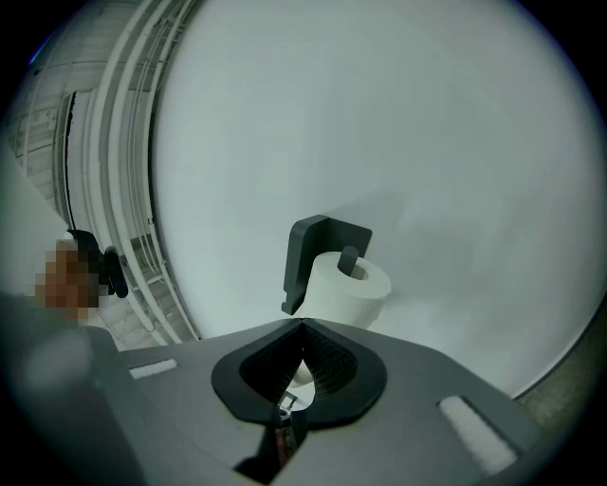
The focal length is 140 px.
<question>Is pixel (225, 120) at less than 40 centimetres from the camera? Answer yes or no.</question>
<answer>yes</answer>
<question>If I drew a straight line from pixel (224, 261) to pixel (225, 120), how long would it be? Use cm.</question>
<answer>36.5 centimetres</answer>
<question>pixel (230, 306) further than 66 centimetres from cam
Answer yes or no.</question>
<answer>no</answer>
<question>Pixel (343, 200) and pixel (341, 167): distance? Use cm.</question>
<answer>4.8 centimetres</answer>
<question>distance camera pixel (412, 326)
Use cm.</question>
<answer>22.2 centimetres</answer>
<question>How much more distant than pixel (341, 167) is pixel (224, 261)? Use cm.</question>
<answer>20.5 centimetres</answer>
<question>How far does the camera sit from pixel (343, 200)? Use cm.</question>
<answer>20.3 centimetres</answer>
